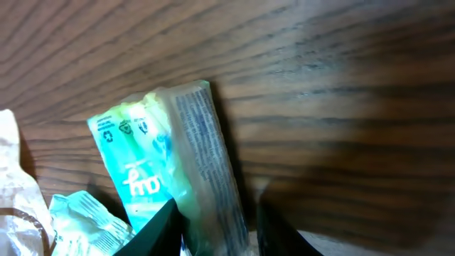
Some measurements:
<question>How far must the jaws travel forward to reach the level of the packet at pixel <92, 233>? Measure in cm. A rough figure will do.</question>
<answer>It's 2cm.</answer>
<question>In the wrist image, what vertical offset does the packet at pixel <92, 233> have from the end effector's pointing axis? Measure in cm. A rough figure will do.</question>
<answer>Moving 4cm down aligns it.</answer>
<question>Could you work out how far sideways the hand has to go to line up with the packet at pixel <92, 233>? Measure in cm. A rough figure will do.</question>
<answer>8cm left to line up with the packet at pixel <92, 233>.</answer>
